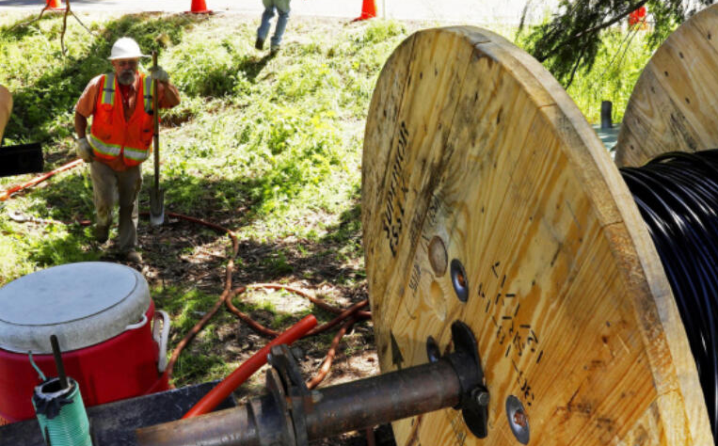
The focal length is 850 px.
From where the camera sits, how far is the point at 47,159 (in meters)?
9.50

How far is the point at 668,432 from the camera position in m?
1.27

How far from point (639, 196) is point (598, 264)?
727 millimetres

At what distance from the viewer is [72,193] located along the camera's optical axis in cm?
818

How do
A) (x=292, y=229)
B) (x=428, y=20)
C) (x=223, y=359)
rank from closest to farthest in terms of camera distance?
(x=223, y=359), (x=292, y=229), (x=428, y=20)

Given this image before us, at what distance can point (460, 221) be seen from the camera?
6.41 ft

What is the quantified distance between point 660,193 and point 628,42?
3.68 meters

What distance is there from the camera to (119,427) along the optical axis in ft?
9.33

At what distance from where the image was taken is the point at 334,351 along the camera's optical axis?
472 centimetres

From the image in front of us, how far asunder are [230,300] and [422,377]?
12.9ft

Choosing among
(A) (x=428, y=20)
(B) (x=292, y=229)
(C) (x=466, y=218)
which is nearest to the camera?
(C) (x=466, y=218)

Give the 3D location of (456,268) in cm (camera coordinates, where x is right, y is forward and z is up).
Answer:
(23, 198, -11)

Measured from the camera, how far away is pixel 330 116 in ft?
31.0

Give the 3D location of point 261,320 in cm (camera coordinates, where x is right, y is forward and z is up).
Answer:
(-62, 558, -63)

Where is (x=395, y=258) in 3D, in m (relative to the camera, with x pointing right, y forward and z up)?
(0.11, 2.44, -0.10)

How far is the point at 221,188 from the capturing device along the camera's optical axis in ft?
26.5

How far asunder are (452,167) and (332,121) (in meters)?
7.33

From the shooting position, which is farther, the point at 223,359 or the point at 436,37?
the point at 223,359

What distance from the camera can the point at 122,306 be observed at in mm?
3041

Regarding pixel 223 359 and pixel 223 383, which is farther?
pixel 223 359

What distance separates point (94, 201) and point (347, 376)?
10.8ft

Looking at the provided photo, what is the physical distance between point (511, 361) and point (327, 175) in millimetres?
6438

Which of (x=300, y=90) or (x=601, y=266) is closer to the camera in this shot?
(x=601, y=266)
